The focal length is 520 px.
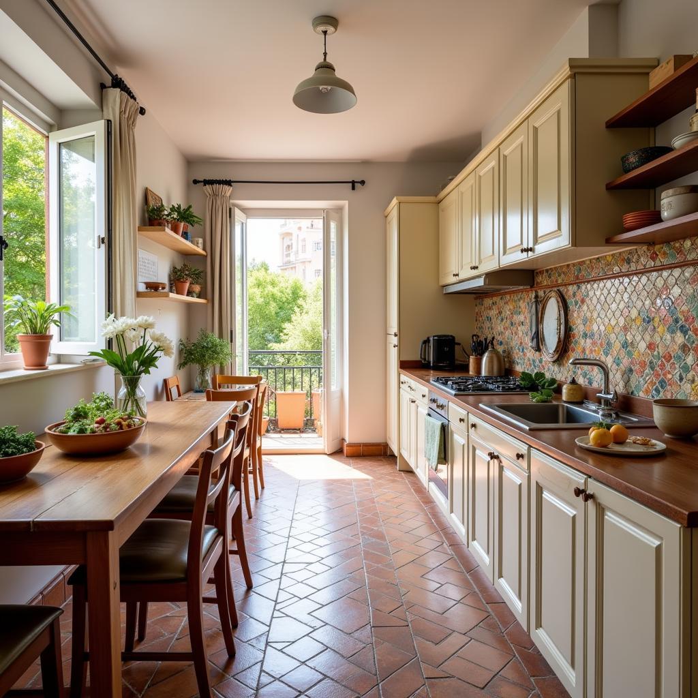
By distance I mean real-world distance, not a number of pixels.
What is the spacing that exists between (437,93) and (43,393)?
120 inches

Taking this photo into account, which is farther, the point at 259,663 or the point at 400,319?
the point at 400,319

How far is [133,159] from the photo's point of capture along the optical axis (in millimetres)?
3254

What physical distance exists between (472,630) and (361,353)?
3163 millimetres

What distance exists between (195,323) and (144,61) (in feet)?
8.02

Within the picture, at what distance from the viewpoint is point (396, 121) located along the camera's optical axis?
4066 mm

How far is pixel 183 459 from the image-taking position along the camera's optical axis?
186 cm

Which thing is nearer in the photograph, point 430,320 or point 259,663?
point 259,663

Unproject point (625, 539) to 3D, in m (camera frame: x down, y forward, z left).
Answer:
(0.49, 1.35, -0.72)

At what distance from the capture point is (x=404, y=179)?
5094mm

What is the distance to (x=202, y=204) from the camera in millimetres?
5008

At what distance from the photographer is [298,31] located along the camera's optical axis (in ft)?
9.14

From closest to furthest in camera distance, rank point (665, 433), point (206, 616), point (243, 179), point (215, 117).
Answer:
point (665, 433) → point (206, 616) → point (215, 117) → point (243, 179)

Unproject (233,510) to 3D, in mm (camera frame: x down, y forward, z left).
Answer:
(740, 2375, 528)

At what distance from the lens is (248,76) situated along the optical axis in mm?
3289

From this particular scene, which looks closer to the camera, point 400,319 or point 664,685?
point 664,685

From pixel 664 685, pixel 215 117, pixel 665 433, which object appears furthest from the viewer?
pixel 215 117

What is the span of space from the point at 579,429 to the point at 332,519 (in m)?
1.97

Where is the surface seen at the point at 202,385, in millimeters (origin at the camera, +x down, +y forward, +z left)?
(334, 4758, 1345)

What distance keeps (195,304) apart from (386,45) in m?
3.01

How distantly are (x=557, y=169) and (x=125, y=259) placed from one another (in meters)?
2.42

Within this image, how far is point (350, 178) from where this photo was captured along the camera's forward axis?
5062 millimetres

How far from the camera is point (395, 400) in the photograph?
471 centimetres
